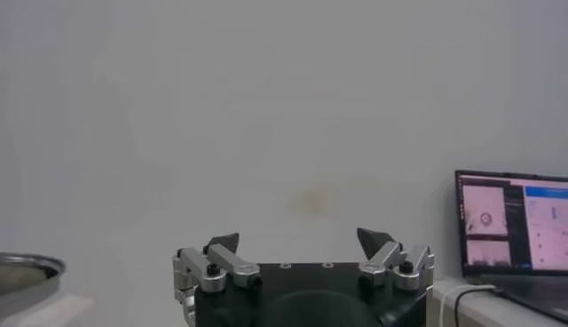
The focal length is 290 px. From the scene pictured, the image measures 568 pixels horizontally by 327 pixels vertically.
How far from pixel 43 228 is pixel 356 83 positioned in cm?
78.4

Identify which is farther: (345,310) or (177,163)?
(177,163)

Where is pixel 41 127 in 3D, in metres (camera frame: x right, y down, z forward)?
(-0.553, -0.093, 0.653)

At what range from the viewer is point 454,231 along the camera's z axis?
72.9 cm

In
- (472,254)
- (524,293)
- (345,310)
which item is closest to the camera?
(345,310)

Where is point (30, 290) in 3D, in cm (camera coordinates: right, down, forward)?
(-26.4, 12.5, 29.9)

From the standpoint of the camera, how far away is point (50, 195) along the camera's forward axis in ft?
2.093

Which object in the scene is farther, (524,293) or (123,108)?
(123,108)

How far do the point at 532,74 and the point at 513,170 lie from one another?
0.901ft

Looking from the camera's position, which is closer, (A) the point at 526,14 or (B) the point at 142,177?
(B) the point at 142,177

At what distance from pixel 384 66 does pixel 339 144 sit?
236 mm

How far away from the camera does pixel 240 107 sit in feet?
2.248

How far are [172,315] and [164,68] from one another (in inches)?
21.84

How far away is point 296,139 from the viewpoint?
69.2cm

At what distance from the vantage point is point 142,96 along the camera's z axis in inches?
26.92

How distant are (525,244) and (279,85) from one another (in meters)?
0.703

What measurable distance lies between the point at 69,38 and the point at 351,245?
2.676 feet

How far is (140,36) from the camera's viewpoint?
2.256 ft

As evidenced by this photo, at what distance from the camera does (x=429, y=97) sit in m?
0.745

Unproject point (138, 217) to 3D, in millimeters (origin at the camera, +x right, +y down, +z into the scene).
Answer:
(-328, 107, 648)

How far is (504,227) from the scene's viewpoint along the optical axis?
0.697 meters

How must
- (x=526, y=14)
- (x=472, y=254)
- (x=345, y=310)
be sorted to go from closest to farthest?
1. (x=345, y=310)
2. (x=472, y=254)
3. (x=526, y=14)

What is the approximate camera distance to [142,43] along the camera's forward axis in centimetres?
68.7
